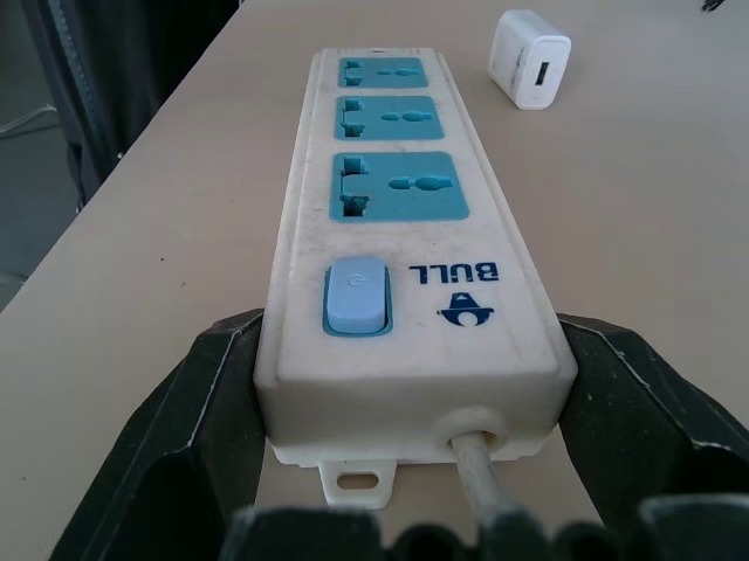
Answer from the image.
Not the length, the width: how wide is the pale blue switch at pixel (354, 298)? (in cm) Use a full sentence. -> From the image, the width of the pale blue switch at pixel (354, 298) is estimated at 1 centimeter.
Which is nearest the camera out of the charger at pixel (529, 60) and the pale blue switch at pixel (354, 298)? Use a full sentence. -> Of the charger at pixel (529, 60) and the pale blue switch at pixel (354, 298), the camera is closer to the pale blue switch.
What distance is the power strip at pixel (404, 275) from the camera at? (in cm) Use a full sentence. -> The power strip at pixel (404, 275) lies at roughly 9 centimeters from the camera.
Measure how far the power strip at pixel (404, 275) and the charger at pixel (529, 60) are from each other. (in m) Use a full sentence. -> In the real scene, the power strip at pixel (404, 275) and the charger at pixel (529, 60) are separated by 0.18 meters, point to point.
